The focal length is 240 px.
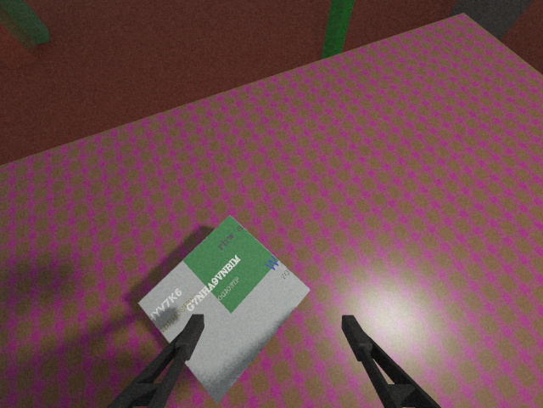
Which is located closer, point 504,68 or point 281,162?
point 281,162

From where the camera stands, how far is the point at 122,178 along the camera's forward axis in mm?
313

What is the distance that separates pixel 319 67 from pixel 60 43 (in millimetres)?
2546

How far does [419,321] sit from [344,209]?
0.136m

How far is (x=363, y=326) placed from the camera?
0.239m

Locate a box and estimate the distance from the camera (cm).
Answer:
(228, 302), 18.6 cm

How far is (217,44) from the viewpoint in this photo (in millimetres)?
1851

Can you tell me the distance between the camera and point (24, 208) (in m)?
0.298

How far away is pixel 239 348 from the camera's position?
17.3 cm

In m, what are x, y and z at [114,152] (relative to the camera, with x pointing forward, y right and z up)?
(0.329, -0.217, 0.071)

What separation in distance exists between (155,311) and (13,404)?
0.185 meters

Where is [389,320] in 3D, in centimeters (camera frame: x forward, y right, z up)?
(24.1, 11.9, -11.7)

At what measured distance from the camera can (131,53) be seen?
6.017ft

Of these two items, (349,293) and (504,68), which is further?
(504,68)

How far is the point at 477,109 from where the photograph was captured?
1.130 feet

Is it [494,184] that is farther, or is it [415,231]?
[494,184]

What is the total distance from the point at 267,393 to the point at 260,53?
6.726 ft

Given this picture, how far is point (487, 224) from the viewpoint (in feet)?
0.910
